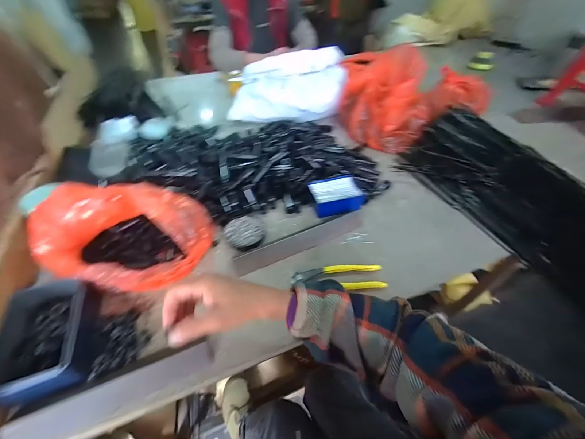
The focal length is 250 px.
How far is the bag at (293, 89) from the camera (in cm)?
79.4
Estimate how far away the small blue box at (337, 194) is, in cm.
57.3
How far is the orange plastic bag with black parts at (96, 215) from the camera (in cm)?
42.3
